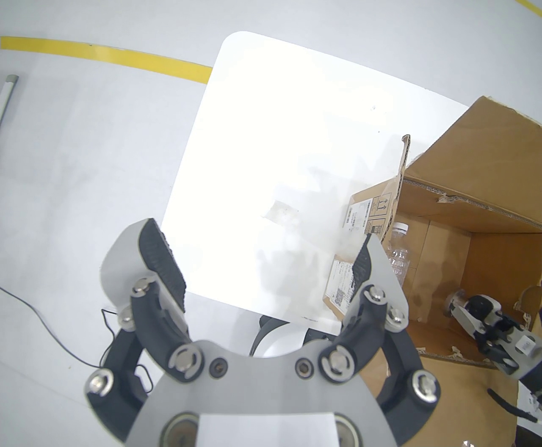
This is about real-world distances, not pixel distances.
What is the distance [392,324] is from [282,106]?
0.466 meters

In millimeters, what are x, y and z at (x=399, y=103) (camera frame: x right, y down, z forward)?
(309, -277, 438)

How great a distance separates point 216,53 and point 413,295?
1.379 metres

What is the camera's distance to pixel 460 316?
31.8 cm

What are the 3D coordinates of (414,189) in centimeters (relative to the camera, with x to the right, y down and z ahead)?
(22.8, -5.4, 29.8)

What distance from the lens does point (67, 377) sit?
1.008 m

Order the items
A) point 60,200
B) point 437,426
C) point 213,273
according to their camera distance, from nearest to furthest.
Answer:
point 437,426 → point 213,273 → point 60,200

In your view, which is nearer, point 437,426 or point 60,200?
point 437,426

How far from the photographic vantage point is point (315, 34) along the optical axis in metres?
1.055

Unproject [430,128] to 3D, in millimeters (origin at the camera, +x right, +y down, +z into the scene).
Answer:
(379, -221, 437)

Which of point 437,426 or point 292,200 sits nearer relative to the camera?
point 437,426

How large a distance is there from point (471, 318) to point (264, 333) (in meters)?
0.682

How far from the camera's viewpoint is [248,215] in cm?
43.2

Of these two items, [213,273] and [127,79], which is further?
[127,79]

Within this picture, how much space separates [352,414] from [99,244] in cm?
132.0

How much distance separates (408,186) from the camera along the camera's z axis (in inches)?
11.59

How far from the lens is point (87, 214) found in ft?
3.382

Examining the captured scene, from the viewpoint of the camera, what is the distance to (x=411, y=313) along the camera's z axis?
42.6 cm

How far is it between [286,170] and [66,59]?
5.211 ft

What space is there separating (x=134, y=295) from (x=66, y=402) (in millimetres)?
1728

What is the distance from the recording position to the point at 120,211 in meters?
1.034

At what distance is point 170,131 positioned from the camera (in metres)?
1.045

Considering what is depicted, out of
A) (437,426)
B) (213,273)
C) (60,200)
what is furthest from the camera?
(60,200)
